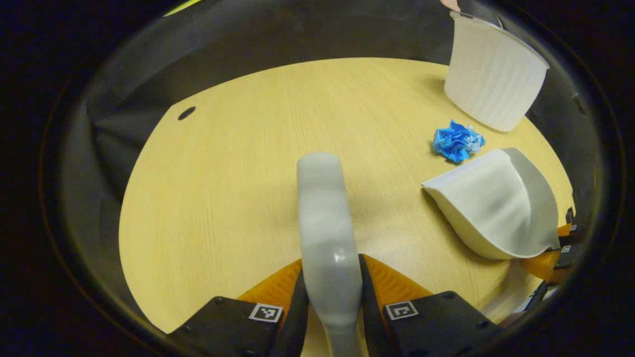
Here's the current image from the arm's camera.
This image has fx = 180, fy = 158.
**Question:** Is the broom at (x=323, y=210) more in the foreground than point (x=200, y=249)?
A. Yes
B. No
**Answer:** A

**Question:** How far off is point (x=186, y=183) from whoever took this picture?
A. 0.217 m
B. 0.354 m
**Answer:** A

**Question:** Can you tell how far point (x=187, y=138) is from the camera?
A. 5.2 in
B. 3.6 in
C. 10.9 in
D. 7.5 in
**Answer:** C

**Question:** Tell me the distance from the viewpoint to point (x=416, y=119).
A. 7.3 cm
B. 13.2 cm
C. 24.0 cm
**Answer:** C

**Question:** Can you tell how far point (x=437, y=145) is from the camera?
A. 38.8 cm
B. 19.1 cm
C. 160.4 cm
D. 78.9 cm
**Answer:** B

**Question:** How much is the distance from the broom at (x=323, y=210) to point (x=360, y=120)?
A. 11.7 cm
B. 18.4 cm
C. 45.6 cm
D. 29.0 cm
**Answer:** B

